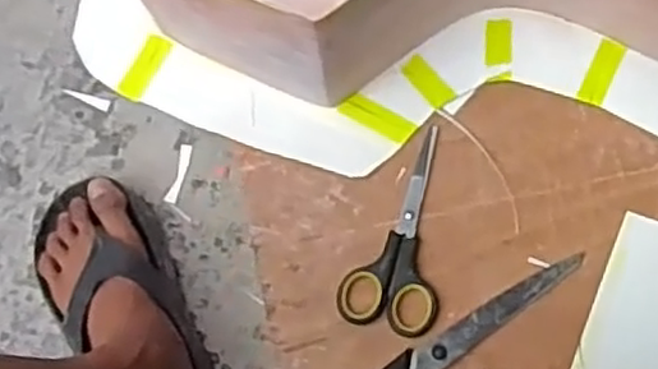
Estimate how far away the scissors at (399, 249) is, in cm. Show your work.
Opposite edges: (427, 130), (426, 332)
True size across the line of sight ~ 13.2 cm
Size in the image = sqrt((427 - 426)**2 + (332 - 130)**2) = 202 px
Focal length ~ 850 px
Depth = focal length * true size / size in the image = 850 * 13.2 / 202 = 55.5 cm
